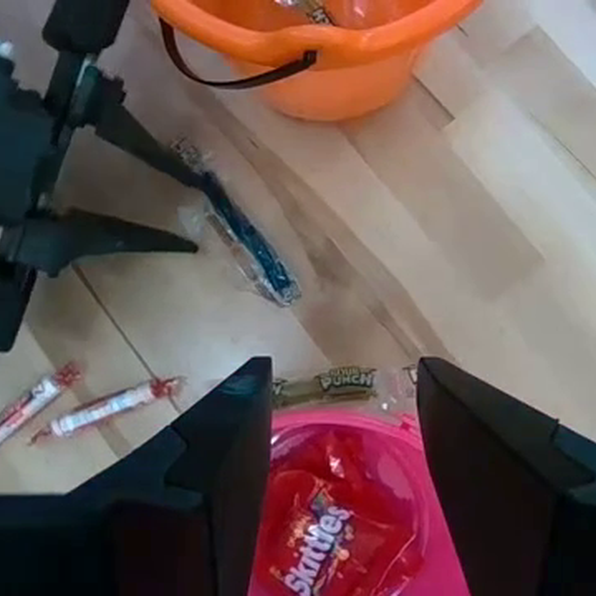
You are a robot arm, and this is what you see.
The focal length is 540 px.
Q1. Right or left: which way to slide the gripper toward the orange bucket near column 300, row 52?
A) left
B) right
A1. A)

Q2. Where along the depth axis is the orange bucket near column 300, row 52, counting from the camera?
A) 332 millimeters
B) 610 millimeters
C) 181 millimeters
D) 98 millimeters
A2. C)

